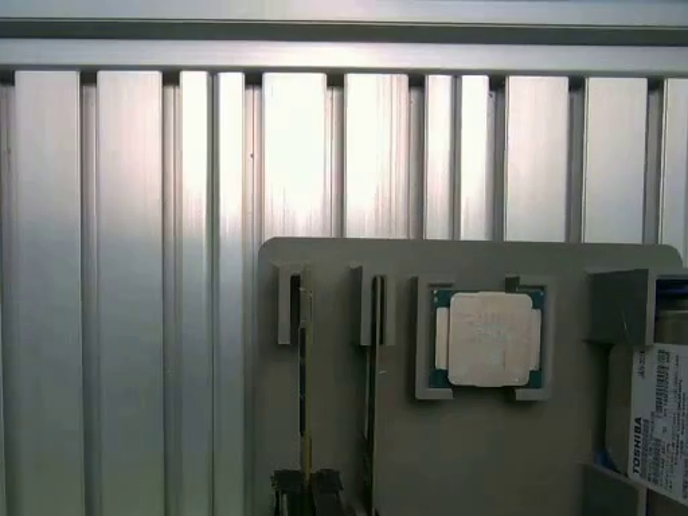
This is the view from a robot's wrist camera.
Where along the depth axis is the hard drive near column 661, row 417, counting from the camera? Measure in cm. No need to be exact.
21
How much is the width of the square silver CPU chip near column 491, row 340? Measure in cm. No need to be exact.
4
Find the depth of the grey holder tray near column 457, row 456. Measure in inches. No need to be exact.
10
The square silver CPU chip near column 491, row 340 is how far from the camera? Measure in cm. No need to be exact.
24
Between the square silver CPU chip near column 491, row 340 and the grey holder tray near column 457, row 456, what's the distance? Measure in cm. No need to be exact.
6
